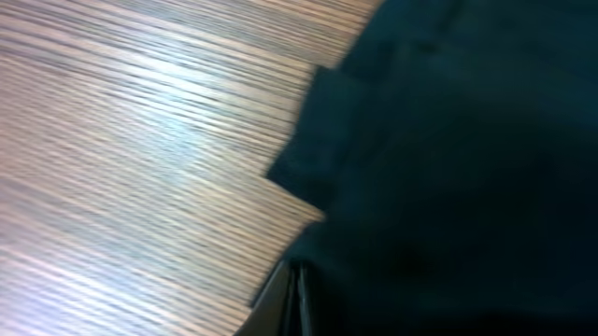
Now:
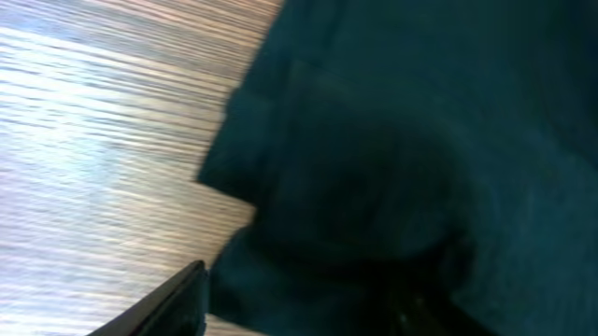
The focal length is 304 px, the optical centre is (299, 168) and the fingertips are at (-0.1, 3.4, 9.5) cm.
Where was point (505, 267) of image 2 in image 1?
out of view
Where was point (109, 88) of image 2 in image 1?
[199, 69]
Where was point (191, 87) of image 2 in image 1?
[278, 73]
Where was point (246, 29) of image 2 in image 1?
[348, 12]
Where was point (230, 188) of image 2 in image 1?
[302, 190]
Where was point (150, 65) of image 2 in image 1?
[240, 48]
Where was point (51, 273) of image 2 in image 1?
[122, 245]
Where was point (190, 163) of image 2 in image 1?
[263, 156]
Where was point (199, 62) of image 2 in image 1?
[290, 46]
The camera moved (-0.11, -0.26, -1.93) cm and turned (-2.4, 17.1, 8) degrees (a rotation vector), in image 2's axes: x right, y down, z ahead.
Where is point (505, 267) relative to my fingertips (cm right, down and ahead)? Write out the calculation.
Match in image 1: out of view, so can't triangulate
Depth ≈ 15.6 cm
Right of the camera = (x - centre x) * depth / focal length = (505 - 299) * 15.6 / 304 = 10.6 cm
Down from the camera = (y - centre y) * depth / focal length = (267 - 168) * 15.6 / 304 = 5.1 cm
From the fingertips = (right, down, depth) - fingertips = (10.6, 5.1, 15.6) - (-0.1, 3.4, 9.5) = (10.7, 1.7, 6.1) cm
Between the fingers? no
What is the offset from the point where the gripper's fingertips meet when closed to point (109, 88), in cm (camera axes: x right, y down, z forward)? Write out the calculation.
Match in image 1: (199, 69)
Lens distortion: small
Without the rotation = (199, 69) rotated by (2.4, -17.1, -8) degrees = (64, 61)
Disparity in x = 64 - 109 = -45 px
Pixels from centre = 64 - 299 = -235 px
Depth = (focal length * move right - pixels from centre * move ahead) / disparity = (304 * (-0.11) - (-235) * (-1.93)) / (-45) = (-33.44 - 453.55) / (-45) = -486.99 / (-45) = 10.8 cm
Right of the camera = (x - centre x) * depth / focal length = (109 - 299) * 10.8 / 304 = -6.8 cm
Down from the camera = (y - centre y) * depth / focal length = (88 - 168) * 10.8 / 304 = -2.8 cm
From the fingertips = (right, down, depth) - fingertips = (-6.8, -2.8, 10.8) - (-0.1, 3.4, 9.5) = (-6.7, -6.2, 1.3) cm
Between the fingers? no
